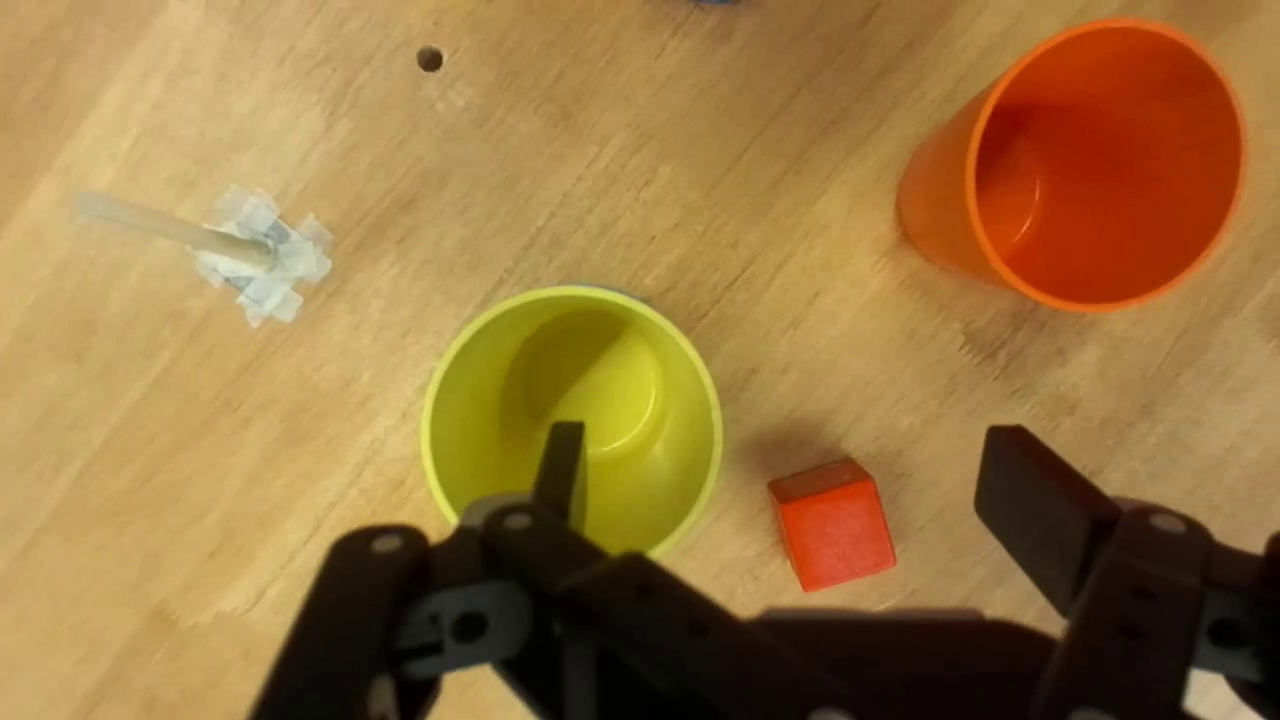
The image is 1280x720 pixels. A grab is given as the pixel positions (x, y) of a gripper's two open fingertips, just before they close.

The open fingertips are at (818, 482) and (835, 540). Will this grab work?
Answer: No

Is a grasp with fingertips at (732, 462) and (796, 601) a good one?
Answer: No

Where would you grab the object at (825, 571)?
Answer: [[751, 534], [893, 491]]

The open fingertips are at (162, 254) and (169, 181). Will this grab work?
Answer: Yes

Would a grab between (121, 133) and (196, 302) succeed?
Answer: Yes

